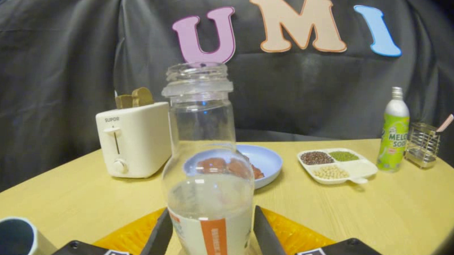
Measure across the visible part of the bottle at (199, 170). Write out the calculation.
Physical size ≈ 5.3 cm
Edges: (164, 170), (252, 170)
Size in pixels = 252 - 164 = 88 px
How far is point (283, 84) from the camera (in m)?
0.62
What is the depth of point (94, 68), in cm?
69.5
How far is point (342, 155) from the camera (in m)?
0.33
